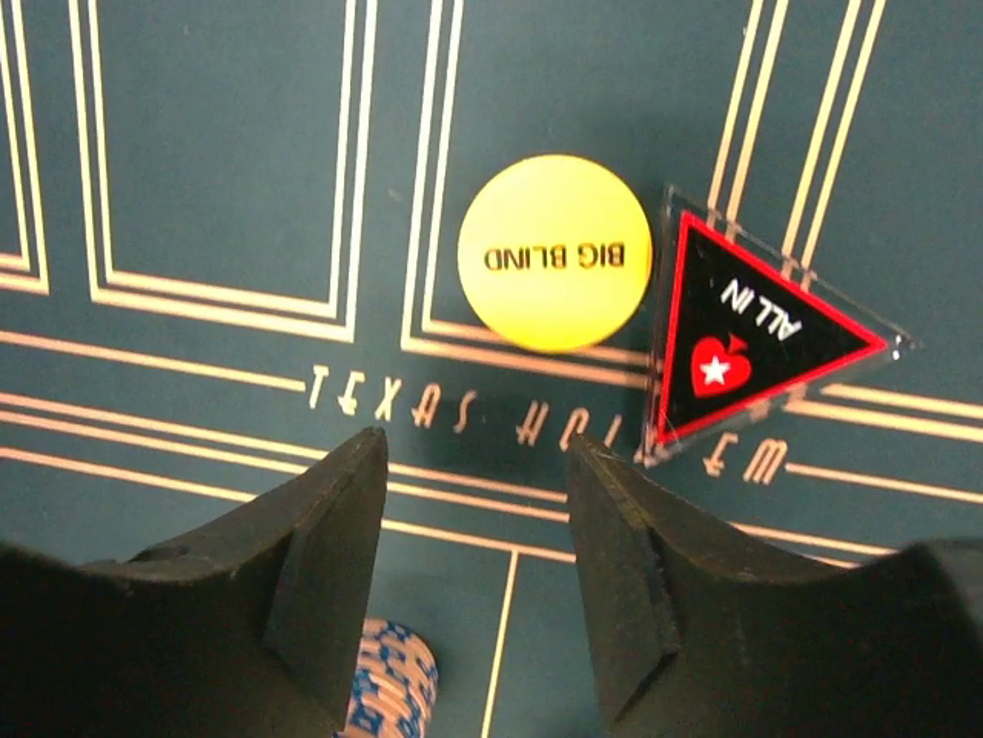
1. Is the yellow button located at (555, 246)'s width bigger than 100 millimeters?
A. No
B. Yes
A
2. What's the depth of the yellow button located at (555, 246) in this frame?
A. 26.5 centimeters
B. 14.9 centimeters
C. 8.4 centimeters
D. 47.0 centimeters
B
